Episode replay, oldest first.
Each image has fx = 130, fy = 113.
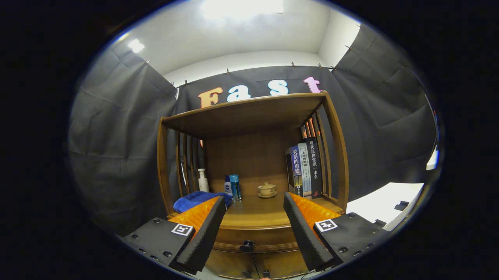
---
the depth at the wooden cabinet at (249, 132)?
66.8 centimetres
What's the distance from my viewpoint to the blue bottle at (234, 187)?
53.9 centimetres
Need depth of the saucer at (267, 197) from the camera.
52.5 centimetres
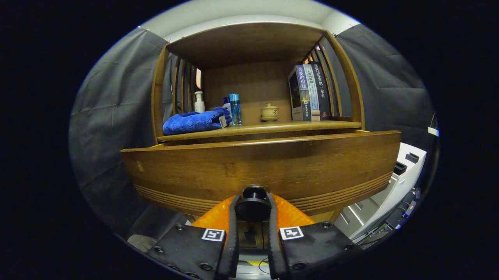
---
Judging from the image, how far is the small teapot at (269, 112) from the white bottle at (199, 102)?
29.9 centimetres
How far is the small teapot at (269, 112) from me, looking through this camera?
49.7 centimetres
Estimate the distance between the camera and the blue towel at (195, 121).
28.2 centimetres
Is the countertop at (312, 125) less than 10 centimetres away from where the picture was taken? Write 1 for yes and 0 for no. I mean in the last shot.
0
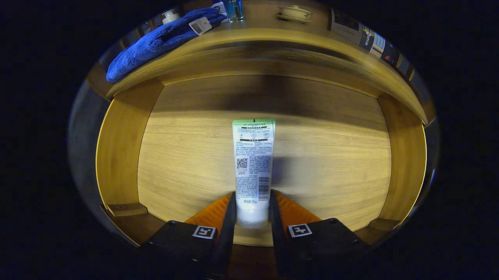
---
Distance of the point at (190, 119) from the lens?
16.1 centimetres
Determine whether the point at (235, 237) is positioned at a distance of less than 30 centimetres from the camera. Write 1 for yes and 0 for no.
1
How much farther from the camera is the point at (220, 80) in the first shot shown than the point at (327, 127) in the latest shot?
112.8 centimetres
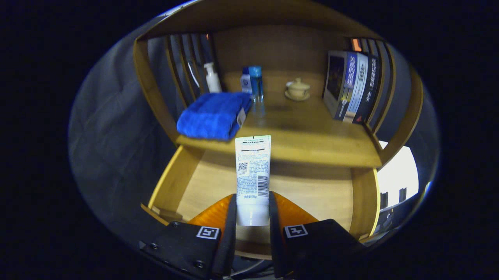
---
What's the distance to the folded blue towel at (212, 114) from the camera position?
28.4 centimetres
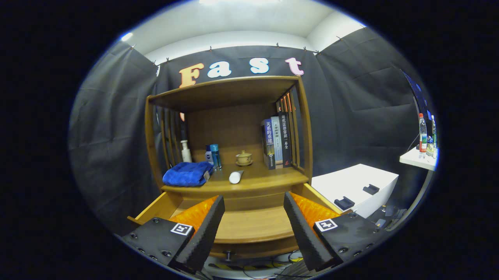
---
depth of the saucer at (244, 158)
63.2 centimetres
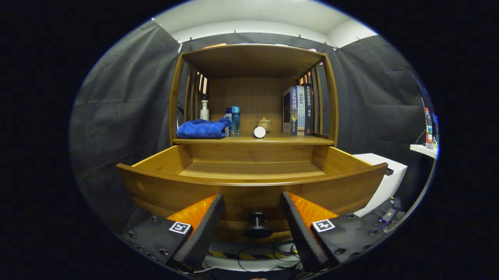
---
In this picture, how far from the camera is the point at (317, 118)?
48.0 centimetres
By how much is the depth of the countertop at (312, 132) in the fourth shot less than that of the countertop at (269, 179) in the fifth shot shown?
14.9 centimetres
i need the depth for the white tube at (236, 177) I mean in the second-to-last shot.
42.1 centimetres
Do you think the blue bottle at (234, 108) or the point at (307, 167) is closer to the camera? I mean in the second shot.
The point at (307, 167)
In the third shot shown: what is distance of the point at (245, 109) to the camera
15.8 centimetres
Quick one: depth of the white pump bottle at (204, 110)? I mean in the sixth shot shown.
58.0 centimetres
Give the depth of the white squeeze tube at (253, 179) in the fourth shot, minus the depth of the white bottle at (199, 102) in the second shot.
-35.5 centimetres
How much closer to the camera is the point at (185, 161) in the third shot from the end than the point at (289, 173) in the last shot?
7.5 centimetres
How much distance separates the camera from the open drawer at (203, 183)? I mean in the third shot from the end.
32.0 centimetres
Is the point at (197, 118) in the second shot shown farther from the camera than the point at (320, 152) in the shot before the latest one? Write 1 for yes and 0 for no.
0
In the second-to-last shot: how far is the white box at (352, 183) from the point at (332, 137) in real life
69.2 centimetres
